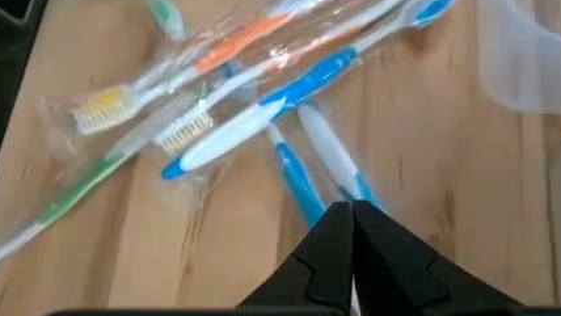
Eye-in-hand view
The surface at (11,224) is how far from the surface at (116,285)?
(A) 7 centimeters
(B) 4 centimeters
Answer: A
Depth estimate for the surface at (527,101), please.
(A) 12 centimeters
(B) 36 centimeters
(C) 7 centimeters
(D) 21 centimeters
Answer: D
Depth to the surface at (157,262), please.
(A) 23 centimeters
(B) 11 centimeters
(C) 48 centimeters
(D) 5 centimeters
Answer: A
